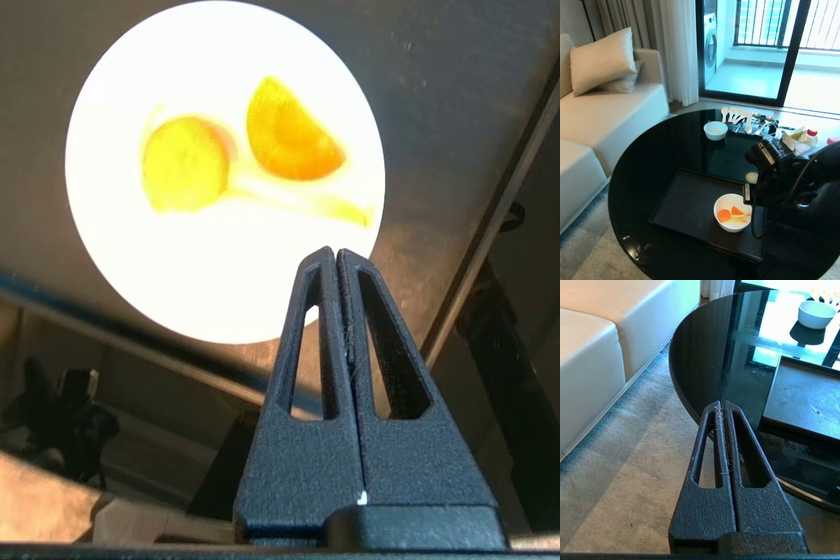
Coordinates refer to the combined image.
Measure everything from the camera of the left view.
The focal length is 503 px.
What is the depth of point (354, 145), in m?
0.198
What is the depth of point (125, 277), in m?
0.194
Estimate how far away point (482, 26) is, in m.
0.193
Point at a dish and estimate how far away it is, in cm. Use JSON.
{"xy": [212, 275], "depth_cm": 20.9}
